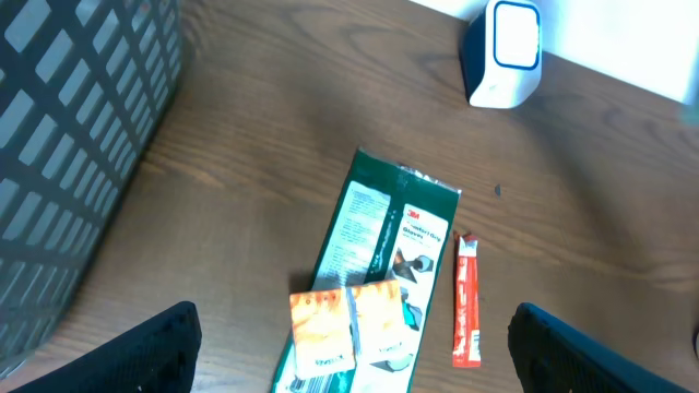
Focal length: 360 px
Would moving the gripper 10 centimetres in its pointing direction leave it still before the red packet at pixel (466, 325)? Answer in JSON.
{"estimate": true}
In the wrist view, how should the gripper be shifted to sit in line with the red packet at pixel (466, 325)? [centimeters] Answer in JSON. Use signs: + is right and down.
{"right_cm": 12.9, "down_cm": 23.4}
